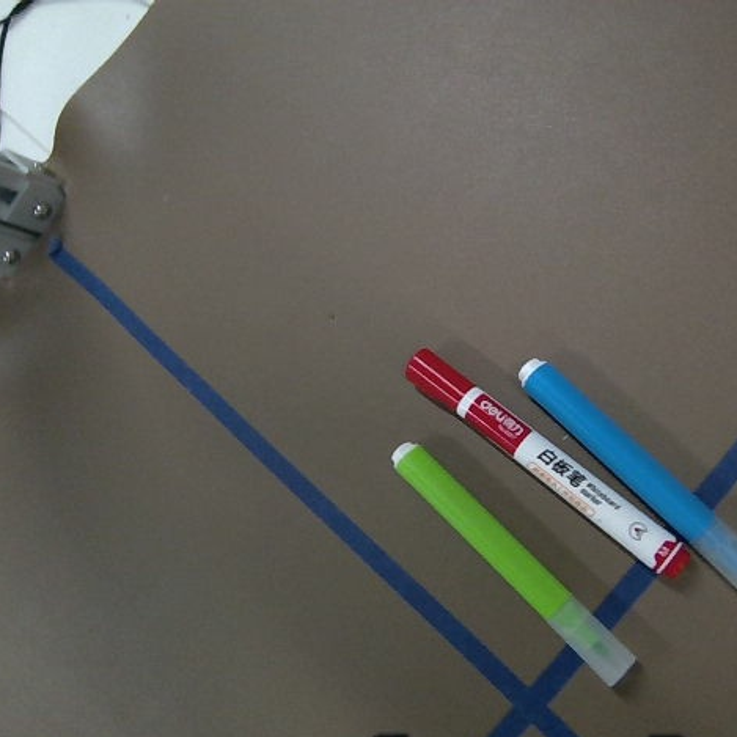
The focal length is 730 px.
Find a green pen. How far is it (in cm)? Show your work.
Pixel: (443, 494)
Edge pixels: (398, 448), (624, 673)
Size in pixels = √((624 - 398)² + (673 - 448)²) = 319 px
True size ≈ 13.2 cm
Depth = focal length · true size / size in pixels = 730 · 13.2 / 319 = 30.2 cm
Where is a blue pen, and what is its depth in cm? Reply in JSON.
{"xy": [663, 494], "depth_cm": 28.6}
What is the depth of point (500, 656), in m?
0.311
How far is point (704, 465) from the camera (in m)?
0.293
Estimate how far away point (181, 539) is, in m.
0.369
